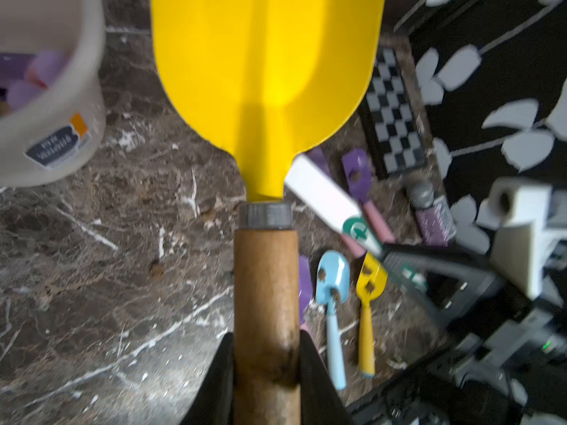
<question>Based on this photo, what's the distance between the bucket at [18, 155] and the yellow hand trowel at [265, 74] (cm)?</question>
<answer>21.9 cm</answer>
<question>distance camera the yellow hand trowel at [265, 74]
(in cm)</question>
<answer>7.8 cm</answer>
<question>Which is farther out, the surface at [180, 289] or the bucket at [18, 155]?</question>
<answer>the surface at [180, 289]</answer>
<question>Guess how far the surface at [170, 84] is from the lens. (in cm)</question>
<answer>6.7 cm</answer>
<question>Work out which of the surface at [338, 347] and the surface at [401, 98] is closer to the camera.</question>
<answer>the surface at [338, 347]</answer>
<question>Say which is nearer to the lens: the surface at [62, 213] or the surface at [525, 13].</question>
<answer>the surface at [62, 213]</answer>
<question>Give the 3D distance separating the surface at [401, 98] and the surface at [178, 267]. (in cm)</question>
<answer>57.3 cm</answer>
